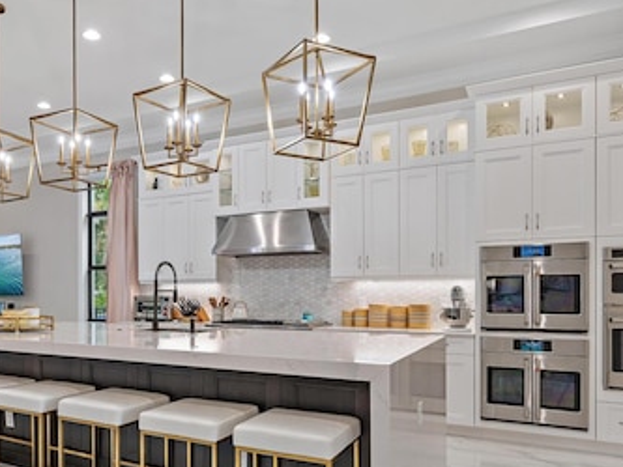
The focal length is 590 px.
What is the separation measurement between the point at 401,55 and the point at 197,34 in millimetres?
1653

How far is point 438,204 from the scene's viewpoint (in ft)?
17.6

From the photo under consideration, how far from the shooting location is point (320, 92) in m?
2.97

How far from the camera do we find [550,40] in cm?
499

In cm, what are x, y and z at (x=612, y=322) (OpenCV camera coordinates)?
(213, 67, 464)

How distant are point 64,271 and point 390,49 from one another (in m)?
4.89

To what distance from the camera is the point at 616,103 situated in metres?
4.86

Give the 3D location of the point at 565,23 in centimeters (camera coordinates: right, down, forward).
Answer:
(174, -145, 470)

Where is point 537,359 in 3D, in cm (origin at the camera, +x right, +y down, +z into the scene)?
(169, 98, 479)

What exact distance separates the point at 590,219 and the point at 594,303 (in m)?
0.62

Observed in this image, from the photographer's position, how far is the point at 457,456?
172 inches

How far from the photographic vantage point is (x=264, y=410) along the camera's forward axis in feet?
9.61

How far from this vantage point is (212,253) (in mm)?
6169

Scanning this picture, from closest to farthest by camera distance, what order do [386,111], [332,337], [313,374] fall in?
[313,374], [332,337], [386,111]

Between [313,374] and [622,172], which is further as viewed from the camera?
[622,172]

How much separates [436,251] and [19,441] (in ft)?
12.0

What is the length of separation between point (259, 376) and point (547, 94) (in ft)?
11.1

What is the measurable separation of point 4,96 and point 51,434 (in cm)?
381

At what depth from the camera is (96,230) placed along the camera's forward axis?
24.7 ft

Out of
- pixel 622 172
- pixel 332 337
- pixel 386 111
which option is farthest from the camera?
pixel 386 111

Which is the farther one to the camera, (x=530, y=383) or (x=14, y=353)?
(x=530, y=383)

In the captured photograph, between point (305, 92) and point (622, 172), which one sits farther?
point (622, 172)

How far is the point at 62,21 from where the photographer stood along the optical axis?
430 cm
